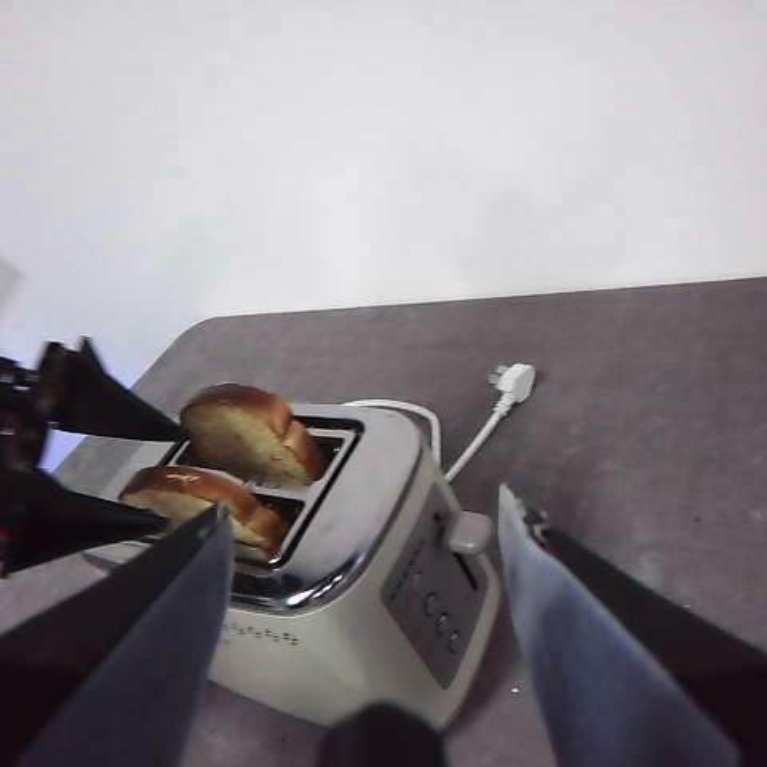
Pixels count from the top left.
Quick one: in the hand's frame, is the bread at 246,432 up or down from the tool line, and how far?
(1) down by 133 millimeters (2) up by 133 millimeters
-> 1
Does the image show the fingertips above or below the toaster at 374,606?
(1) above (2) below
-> 1
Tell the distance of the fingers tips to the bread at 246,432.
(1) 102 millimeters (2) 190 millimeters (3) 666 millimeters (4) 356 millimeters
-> 4
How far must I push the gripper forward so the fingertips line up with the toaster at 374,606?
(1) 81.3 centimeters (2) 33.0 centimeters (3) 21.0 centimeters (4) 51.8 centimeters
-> 3
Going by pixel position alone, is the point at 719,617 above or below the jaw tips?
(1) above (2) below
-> 2
